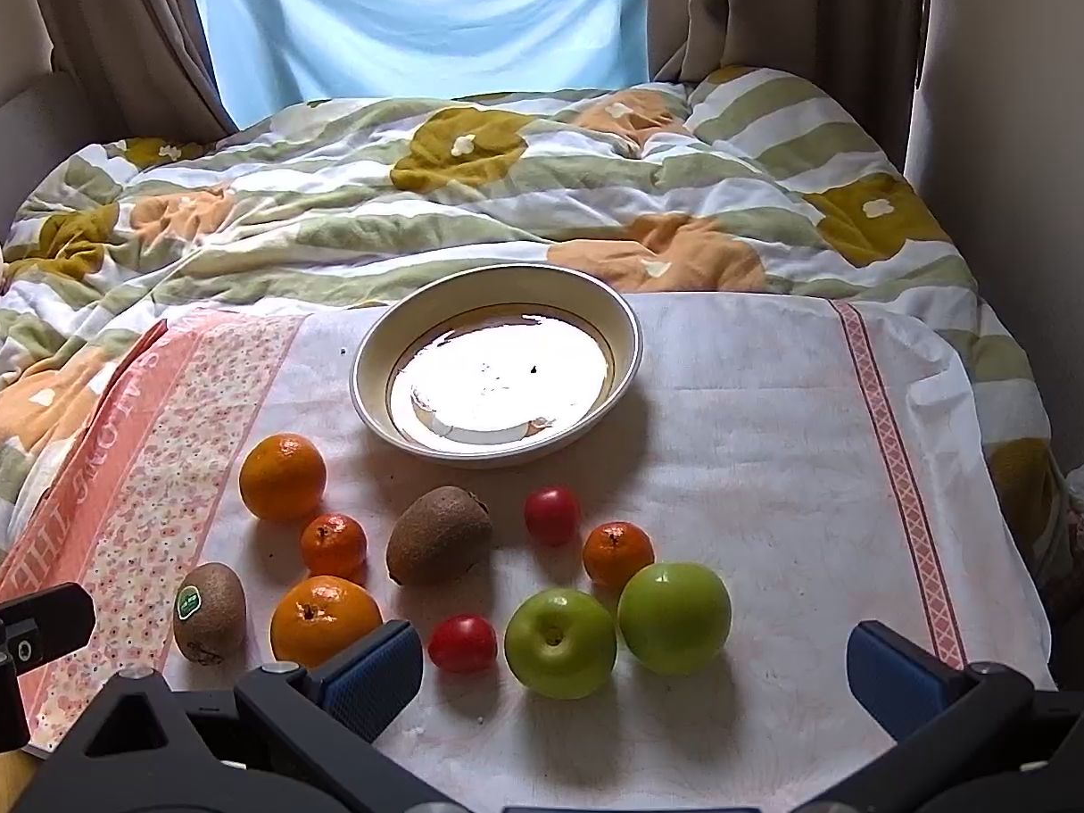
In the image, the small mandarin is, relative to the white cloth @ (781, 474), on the left.
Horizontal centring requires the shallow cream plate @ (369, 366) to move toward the right.
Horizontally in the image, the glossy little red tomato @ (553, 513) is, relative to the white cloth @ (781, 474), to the left.
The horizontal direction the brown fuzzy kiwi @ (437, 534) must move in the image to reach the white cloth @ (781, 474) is right.
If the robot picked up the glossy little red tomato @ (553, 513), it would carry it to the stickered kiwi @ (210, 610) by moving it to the left in the frame.
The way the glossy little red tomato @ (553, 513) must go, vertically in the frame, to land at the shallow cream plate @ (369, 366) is up.
